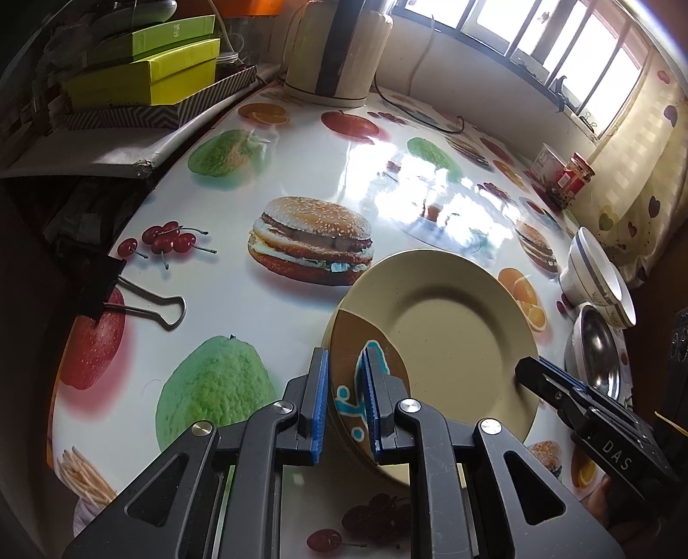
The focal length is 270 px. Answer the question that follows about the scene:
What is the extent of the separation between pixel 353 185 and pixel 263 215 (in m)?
0.095

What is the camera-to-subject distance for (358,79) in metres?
0.311

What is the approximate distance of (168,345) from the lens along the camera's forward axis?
0.435 ft

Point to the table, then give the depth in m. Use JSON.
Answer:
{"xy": [267, 301], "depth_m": 0.163}

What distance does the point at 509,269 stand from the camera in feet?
0.803

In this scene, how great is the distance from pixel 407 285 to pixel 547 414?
0.192 metres

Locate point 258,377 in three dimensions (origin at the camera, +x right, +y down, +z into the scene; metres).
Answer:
(-0.048, 0.051, 0.139)

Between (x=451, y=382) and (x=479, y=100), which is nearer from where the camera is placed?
(x=451, y=382)

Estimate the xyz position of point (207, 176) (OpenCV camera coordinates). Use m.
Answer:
(-0.124, -0.103, 0.204)

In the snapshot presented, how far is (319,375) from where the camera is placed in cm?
9.7

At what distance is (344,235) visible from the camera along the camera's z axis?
0.675 ft

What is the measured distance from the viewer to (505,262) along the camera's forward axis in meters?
0.248

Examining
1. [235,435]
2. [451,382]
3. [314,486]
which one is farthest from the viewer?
[451,382]

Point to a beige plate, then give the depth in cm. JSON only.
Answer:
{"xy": [447, 340], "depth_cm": 15.2}

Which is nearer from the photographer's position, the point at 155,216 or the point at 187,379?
the point at 187,379

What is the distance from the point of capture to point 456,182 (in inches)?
11.97

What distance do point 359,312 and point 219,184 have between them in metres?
0.170

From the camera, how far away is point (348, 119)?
321 millimetres

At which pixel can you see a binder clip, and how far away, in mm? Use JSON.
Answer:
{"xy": [129, 301], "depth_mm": 136}

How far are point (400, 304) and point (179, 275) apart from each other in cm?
14.6
